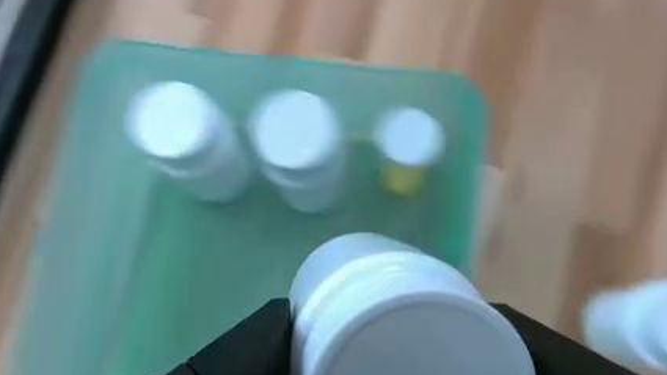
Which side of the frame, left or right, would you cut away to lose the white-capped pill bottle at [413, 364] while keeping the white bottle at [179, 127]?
Right
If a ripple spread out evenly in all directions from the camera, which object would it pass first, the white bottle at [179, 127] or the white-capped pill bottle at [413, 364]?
The white-capped pill bottle
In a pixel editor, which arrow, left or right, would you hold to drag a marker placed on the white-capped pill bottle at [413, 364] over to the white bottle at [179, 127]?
Left
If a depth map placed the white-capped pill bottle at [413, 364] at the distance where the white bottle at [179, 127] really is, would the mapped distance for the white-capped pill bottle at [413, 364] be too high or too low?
Too high
